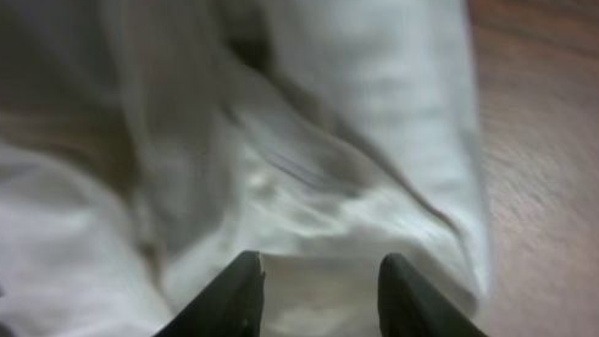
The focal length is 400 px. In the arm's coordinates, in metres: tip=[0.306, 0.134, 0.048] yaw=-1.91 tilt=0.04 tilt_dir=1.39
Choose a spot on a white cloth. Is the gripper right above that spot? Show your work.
White cloth: pixel (308, 159)
Going straight down, the gripper lands at: (326, 159)
Gap right in the picture: about -0.006 m
Gap up in the picture: about 0.000 m
Picture right, in the arm's axes = (cos(yaw), sin(yaw)) = (cos(-1.91), sin(-1.91)) = (-0.333, -0.943)
Picture up, in the arm's axes = (-sin(yaw), cos(yaw)) = (0.943, -0.333)
Move = gap right * picture right + gap up * picture up = -0.006 * (-0.333, -0.943) + 0.000 * (0.943, -0.333) = (0.002, 0.006) m
Target = tip + move = (0.306, 0.134) + (0.002, 0.006) = (0.308, 0.140) m
Length of the move = sqrt(0.002^2 + 0.006^2) = 0.006 m
Lined up (within 0.02 m)? 0.006 < 0.02, so yes
